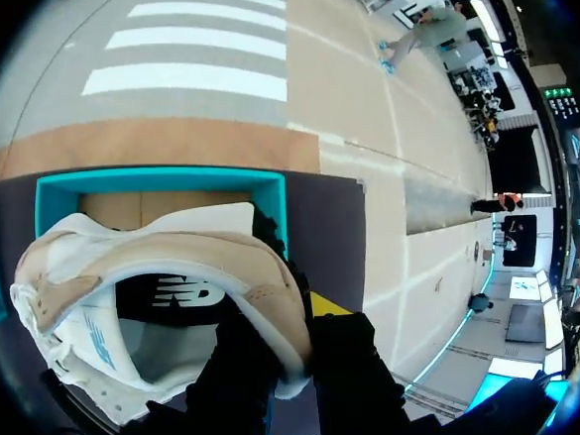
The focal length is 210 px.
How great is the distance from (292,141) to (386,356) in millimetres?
2443

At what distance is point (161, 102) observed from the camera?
929 millimetres

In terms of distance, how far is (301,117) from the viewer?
137.1cm

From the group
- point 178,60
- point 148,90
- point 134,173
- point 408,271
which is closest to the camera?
point 134,173

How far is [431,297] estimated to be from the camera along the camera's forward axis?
233.0cm

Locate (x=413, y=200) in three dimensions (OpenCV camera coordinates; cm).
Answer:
(138.6, -18.9, 204.4)

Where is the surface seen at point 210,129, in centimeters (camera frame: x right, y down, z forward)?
(-45.0, -49.6, 104.4)

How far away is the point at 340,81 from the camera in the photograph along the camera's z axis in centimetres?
157.4

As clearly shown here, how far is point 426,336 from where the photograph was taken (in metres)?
2.362

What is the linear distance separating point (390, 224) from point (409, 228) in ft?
1.353

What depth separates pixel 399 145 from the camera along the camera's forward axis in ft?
6.340

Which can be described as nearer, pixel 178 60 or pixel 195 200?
pixel 195 200

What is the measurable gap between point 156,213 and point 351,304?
0.517 metres

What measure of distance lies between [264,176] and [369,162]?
1.639 meters

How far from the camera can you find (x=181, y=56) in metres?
0.953

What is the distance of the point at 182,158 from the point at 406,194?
2070mm

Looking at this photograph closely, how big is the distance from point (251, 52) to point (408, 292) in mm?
2789

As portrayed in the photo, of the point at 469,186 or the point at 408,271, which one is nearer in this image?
the point at 408,271

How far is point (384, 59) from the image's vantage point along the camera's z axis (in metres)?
2.012

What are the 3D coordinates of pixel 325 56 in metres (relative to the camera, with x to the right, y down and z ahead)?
(0.322, -1.509, 1.515)

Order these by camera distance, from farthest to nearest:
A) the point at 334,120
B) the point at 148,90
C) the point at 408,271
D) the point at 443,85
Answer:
the point at 443,85, the point at 408,271, the point at 334,120, the point at 148,90

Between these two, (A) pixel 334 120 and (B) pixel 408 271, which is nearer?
(A) pixel 334 120

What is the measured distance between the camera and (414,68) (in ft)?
8.176
